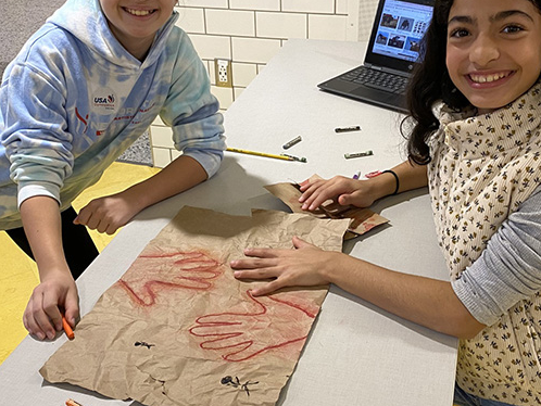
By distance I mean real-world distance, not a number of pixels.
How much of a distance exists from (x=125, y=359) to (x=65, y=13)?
646 millimetres

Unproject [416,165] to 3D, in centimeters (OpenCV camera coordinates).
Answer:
(27, -7, 132)

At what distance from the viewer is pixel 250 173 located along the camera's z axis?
1378 millimetres

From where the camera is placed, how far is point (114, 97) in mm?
1268

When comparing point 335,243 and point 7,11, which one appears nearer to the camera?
point 335,243

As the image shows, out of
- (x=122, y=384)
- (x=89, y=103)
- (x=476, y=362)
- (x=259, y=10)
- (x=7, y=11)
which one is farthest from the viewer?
(x=7, y=11)

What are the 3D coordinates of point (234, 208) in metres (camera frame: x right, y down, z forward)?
(-0.06, 0.01, 1.25)

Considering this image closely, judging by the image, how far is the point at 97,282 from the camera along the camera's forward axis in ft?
3.44

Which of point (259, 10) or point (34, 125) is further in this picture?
point (259, 10)

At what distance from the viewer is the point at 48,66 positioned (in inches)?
45.7

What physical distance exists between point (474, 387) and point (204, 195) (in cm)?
56

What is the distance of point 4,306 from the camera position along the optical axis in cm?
220

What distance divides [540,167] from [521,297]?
0.56ft

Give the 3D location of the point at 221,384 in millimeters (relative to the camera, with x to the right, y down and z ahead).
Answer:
(-60, 219, 854)

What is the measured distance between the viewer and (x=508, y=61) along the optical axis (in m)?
0.95

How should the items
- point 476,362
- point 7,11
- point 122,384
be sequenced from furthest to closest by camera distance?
point 7,11, point 476,362, point 122,384

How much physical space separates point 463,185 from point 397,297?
0.63ft

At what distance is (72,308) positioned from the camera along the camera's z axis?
3.19 feet

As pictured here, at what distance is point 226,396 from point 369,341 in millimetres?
219

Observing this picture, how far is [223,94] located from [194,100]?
53.2 inches

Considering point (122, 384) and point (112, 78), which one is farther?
point (112, 78)

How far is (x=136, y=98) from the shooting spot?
131 centimetres

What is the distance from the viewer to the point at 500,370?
1.02 m
